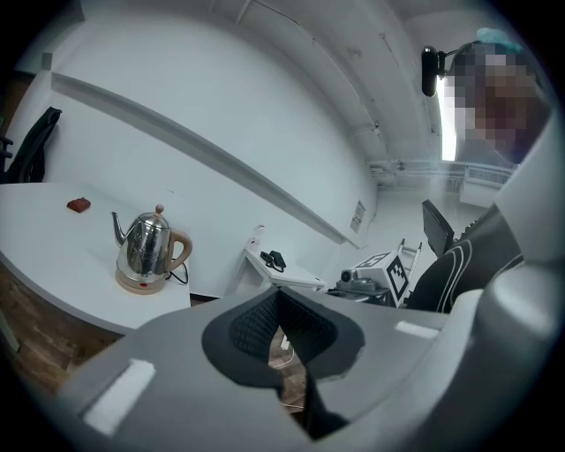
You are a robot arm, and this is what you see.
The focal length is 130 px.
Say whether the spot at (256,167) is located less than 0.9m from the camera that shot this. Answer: no
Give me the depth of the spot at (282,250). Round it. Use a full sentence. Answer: From where the picture was taken, the spot at (282,250) is about 1.7m away.
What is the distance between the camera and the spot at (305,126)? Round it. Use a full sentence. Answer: The photo places the spot at (305,126) at a depth of 1.3m.
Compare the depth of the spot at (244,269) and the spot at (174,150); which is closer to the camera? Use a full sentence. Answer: Weighing the spot at (244,269) against the spot at (174,150) for camera distance, the nearer is the spot at (174,150).
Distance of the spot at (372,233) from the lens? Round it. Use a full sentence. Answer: In camera coordinates, the spot at (372,233) has a depth of 2.7m.
